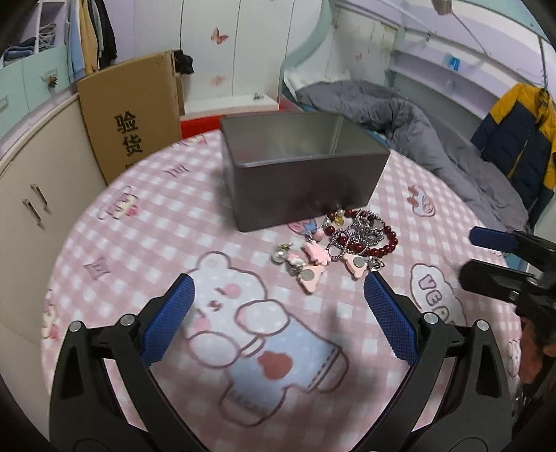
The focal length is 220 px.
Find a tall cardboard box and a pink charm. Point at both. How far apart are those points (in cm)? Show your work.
Tall cardboard box: pixel (130, 107), depth ~ 66.1 cm
Pink charm: pixel (319, 256), depth ~ 16.4 cm
Offset across the image ~ 82.3 cm
Depth offset = 66.1 - 16.4 = 49.7 cm
Total distance = sqrt(offset across the image**2 + depth offset**2) = sqrt(82.3**2 + 49.7**2) = 96.1 cm
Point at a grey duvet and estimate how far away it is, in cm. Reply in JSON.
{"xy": [414, 132], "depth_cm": 78.4}
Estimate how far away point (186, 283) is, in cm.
10.2
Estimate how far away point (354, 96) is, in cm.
122.9
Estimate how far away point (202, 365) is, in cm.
10.4
